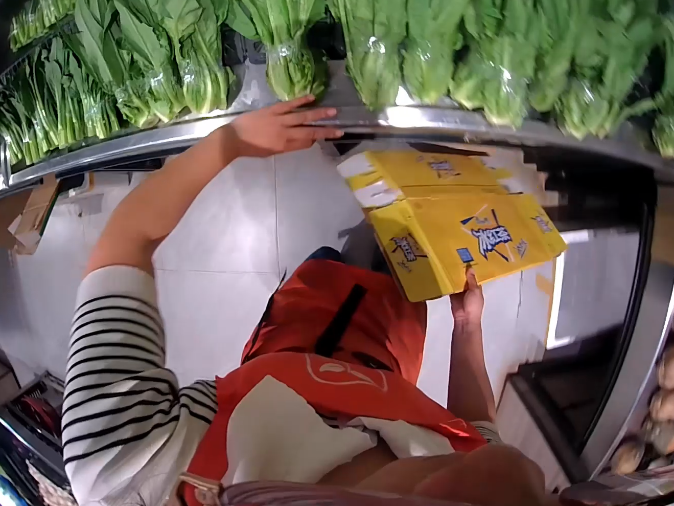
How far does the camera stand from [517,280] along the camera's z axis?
1280mm

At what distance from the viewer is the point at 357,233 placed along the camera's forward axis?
126.2cm

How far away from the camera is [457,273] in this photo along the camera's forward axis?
599 mm

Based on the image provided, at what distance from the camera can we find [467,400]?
435mm

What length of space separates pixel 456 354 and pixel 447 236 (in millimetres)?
260

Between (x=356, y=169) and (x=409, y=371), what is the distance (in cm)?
49.1

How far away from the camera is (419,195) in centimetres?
70.8

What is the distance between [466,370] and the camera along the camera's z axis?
474 millimetres

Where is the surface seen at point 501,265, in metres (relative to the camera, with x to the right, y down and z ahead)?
(0.381, 0.029, 0.653)

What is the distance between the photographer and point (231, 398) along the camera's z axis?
218 mm

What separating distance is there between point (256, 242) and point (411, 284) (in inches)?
34.58

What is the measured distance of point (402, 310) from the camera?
0.712 metres

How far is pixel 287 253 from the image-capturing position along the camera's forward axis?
1323 millimetres

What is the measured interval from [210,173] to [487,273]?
1.854 feet

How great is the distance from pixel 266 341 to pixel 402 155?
60.2 centimetres

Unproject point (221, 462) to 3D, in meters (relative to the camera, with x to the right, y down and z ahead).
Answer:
(-0.080, 0.146, 0.172)

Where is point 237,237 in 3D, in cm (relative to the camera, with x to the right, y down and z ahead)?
(-42.7, -6.5, 130.4)
